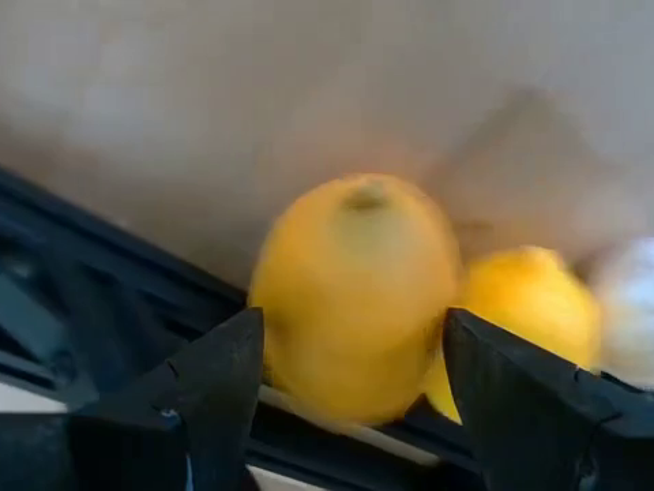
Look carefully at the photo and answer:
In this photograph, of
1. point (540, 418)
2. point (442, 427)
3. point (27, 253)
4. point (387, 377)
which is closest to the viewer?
point (540, 418)

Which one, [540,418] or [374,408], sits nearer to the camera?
[540,418]

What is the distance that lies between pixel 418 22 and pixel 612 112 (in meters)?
0.07

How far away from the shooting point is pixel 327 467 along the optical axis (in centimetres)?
22.4

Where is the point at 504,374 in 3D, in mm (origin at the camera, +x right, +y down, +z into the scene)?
(29, 21, 74)

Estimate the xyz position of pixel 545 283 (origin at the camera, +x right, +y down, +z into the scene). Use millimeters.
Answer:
(66, 11, 138)

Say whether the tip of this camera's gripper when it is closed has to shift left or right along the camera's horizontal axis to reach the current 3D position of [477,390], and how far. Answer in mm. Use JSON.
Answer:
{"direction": "right", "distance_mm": 25}

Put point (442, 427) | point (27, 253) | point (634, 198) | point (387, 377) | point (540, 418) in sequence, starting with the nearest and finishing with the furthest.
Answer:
point (540, 418) → point (387, 377) → point (27, 253) → point (634, 198) → point (442, 427)

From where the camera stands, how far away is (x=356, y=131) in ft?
0.44

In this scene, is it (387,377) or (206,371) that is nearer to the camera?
(206,371)

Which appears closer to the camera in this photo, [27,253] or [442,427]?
[27,253]

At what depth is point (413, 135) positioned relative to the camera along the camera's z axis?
13.7 centimetres

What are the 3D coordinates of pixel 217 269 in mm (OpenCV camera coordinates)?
(-42, 9, 166)

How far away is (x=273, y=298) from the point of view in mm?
116

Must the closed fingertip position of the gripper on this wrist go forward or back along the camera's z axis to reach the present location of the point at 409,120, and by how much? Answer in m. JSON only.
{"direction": "forward", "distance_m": 0.024}

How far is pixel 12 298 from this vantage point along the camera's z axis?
0.13 m

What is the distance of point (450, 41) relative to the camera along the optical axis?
0.12 meters

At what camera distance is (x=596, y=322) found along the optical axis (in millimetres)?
145

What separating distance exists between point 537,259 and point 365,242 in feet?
0.22

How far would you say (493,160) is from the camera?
14.5cm

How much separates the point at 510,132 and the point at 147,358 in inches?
5.15

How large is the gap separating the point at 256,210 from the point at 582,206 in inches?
4.45

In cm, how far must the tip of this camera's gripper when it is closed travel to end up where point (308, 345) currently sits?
1.0

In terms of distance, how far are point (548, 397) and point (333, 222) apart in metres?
0.06

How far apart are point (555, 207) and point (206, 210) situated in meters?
0.12

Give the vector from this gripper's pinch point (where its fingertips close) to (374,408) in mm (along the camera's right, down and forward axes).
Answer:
(9, 22, 5)

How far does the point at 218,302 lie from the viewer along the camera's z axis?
164 millimetres
